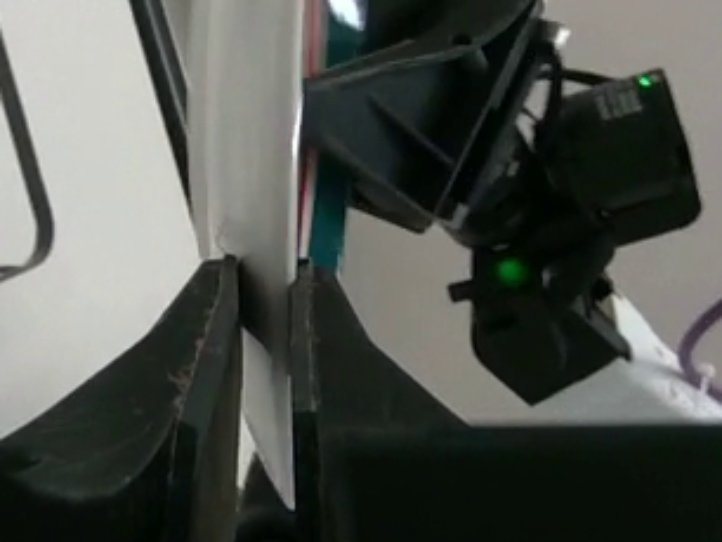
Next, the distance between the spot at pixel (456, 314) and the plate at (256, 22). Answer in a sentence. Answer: They're about 87.3 centimetres apart.
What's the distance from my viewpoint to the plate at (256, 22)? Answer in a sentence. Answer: It's roughly 14.0 centimetres from the lens.
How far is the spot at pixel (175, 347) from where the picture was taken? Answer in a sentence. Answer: Its depth is about 10.3 centimetres.
